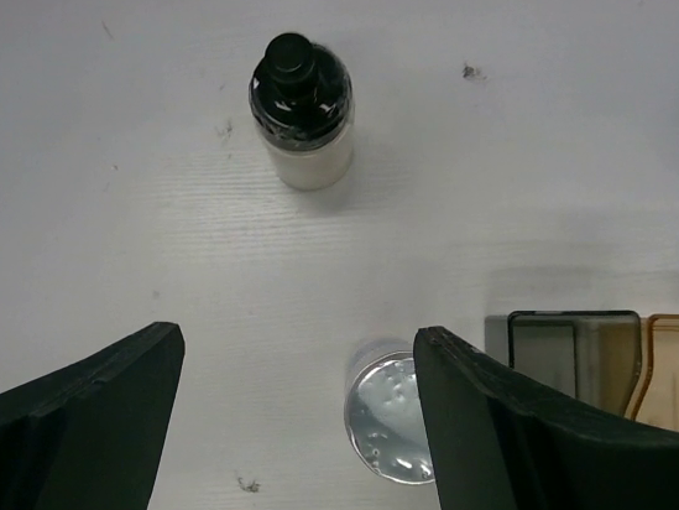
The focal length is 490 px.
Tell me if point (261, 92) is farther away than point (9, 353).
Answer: No
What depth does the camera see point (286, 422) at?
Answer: 351 millimetres
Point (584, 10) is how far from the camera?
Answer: 390 millimetres
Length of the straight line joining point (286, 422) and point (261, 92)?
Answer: 229 millimetres
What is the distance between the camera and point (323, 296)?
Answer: 363 millimetres
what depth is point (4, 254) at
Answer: 367 millimetres
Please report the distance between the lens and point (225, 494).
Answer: 344 millimetres
